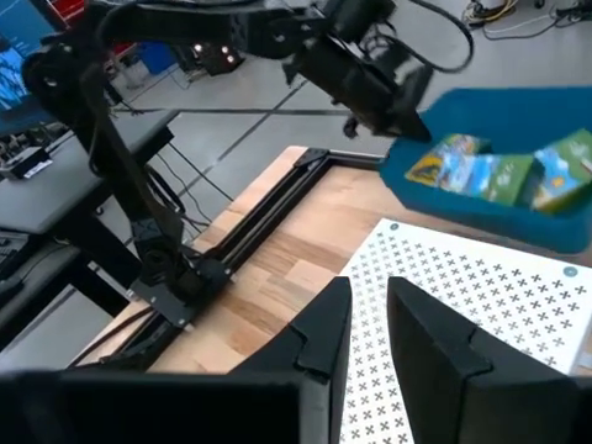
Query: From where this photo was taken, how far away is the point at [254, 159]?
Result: around 3111 millimetres
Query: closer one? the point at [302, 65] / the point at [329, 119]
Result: the point at [302, 65]
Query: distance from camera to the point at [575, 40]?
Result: around 2416 millimetres
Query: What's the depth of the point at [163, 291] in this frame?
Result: around 720 millimetres
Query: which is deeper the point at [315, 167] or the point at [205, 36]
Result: the point at [315, 167]
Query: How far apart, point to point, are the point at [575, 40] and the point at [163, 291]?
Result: around 2939 millimetres
